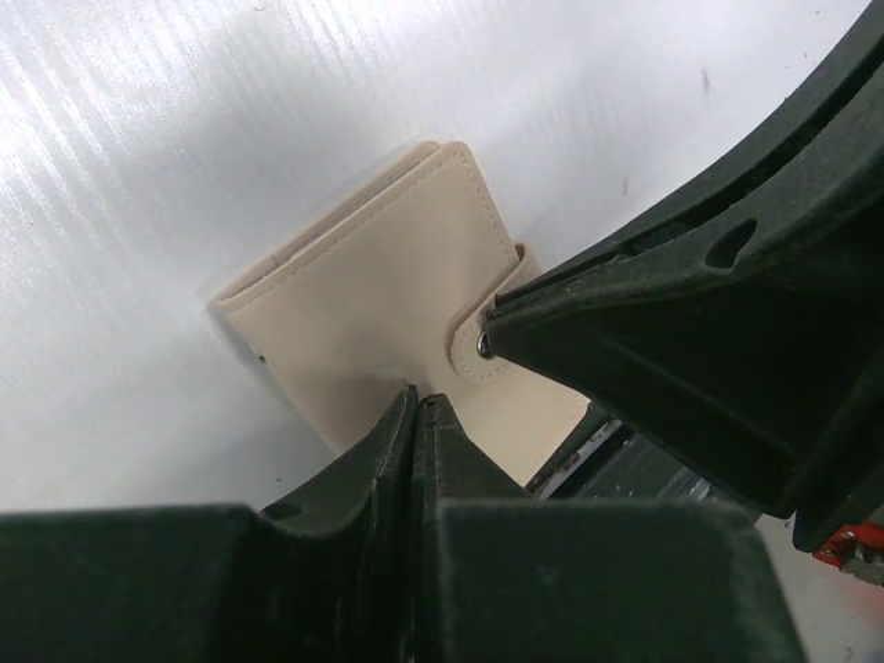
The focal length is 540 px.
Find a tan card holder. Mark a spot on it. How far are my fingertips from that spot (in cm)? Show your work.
Where the fingertips would meet: at (422, 406), depth ≈ 14.9 cm
Tan card holder: at (366, 307), depth ≈ 14.2 cm
Ahead = object depth - fingertip depth = 14.2 - 14.9 = -0.7 cm
Right of the fingertips ≈ -1.4 cm
Down from the fingertips ≈ -2.7 cm
Straight-line distance = √(ahead² + right² + down²) = √((-0.7)² + (-1.4)² + (-2.7)²) = 3.1 cm
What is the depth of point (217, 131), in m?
0.13
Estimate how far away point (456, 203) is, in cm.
14.9
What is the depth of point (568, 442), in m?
0.22
